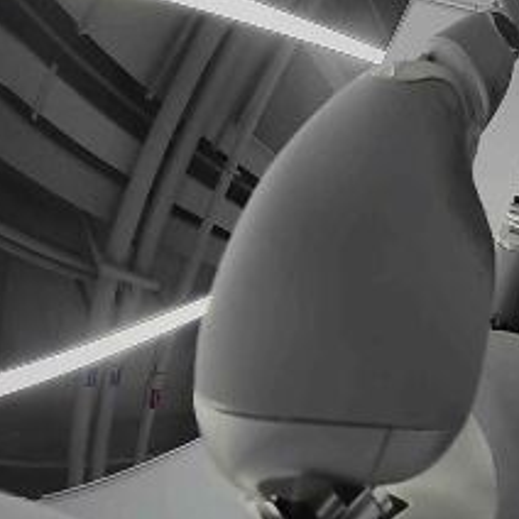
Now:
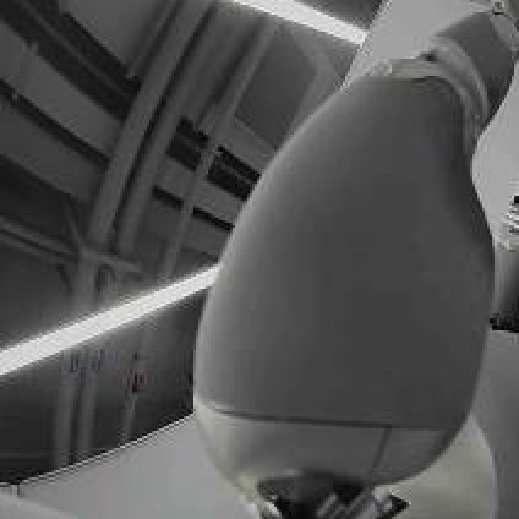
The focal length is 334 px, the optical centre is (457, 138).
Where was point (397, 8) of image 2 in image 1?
[414, 28]
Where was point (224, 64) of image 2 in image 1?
[242, 85]
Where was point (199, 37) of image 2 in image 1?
[217, 59]
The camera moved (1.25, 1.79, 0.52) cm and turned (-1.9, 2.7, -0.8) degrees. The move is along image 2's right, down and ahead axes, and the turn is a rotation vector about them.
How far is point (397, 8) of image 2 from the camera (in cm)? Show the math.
Match in image 1: (414, 28)
Lens distortion: too large to triangulate
Estimated depth: about 135.6 cm
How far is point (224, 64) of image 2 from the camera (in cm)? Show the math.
Match in image 1: (242, 85)
Lens distortion: too large to triangulate
Estimated depth: about 185.0 cm
